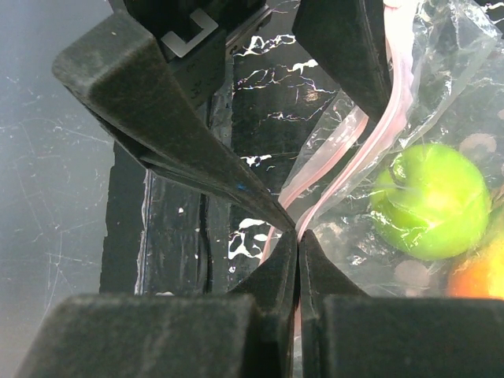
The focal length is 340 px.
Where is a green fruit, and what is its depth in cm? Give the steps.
Pixel: (431, 196)
Edge pixels: (407, 252), (457, 152)
Size in pixels = √((457 − 407)² + (252 − 152)²) = 112 px
Physical size ≈ 8.0 cm
Depth = focal length × physical size / size in pixels = 340 × 8.0 / 112 = 24.3 cm
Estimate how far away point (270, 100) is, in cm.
35.4
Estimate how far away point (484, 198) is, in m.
0.23
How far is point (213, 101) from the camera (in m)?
0.38
